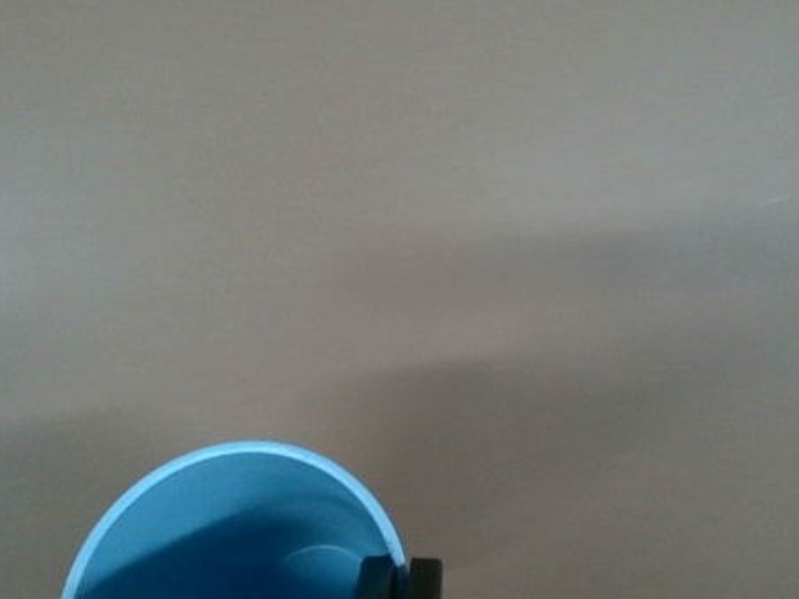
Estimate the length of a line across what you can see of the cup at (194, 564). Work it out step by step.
Physical size ~ 7.1 cm
Opposite edges: (64, 591), (391, 525)
Apparent size = sqrt((391 - 64)**2 + (591 - 525)**2) = 334 px
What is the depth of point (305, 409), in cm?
31.5
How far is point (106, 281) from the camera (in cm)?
28.8
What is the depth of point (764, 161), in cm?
34.6
